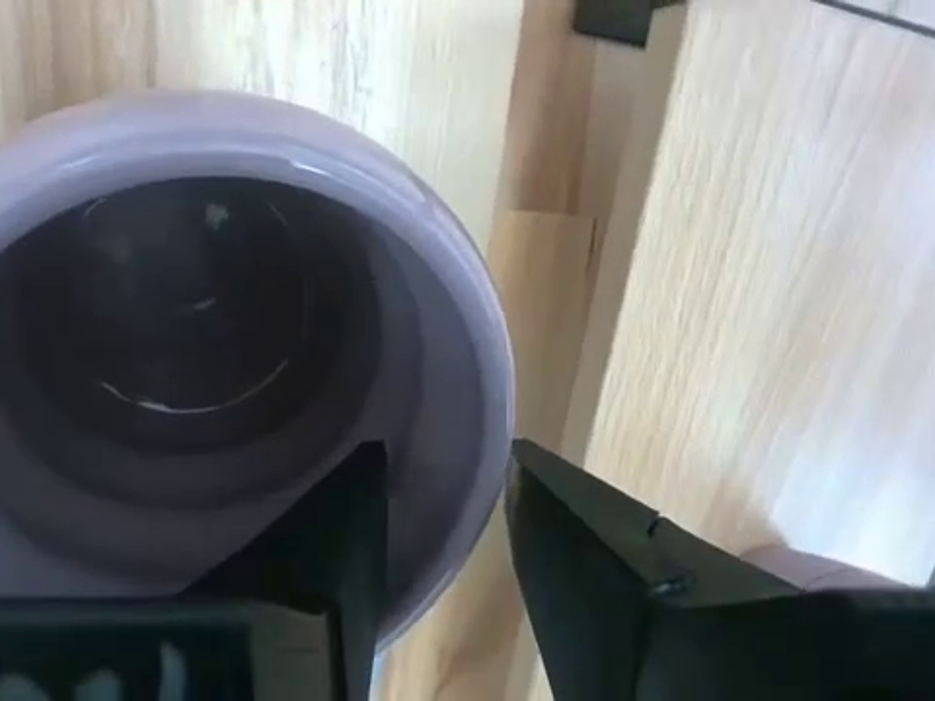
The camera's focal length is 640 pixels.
Which side of the image, right or left, is nearer to the pale lavender ribbed mug near column 172, row 302?
[A] left
[B] right
Answer:
[A]
Would moving the gripper right in the camera's view bring it closer to the pale lavender ribbed mug near column 172, row 302?
[A] yes
[B] no
Answer:
[B]
